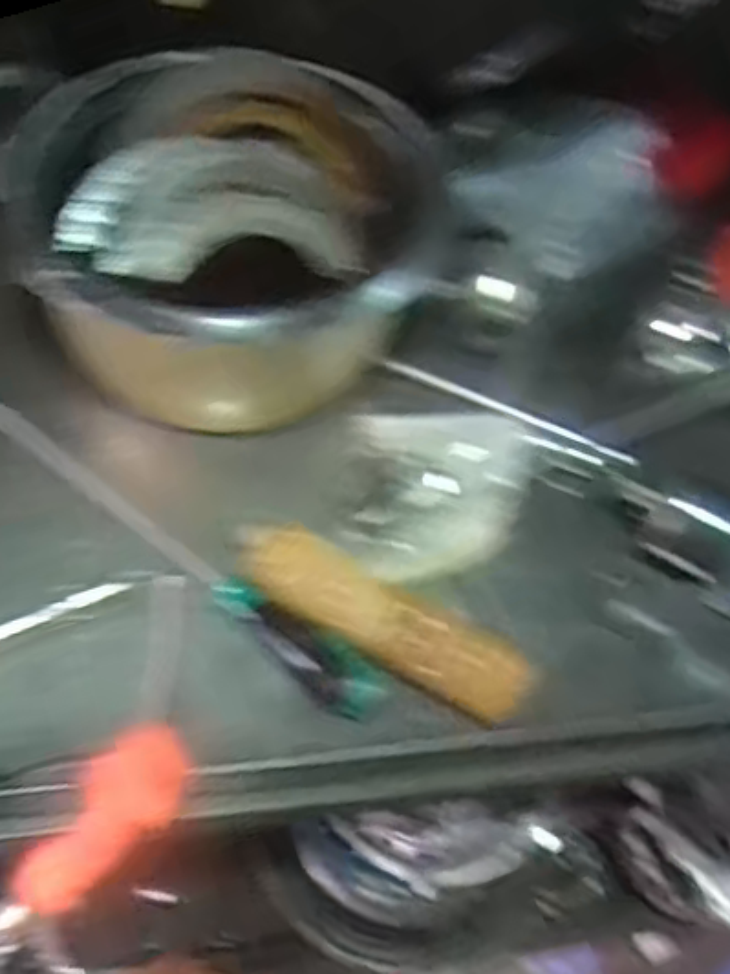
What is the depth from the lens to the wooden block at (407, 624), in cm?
62.6
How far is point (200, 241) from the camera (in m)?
0.699
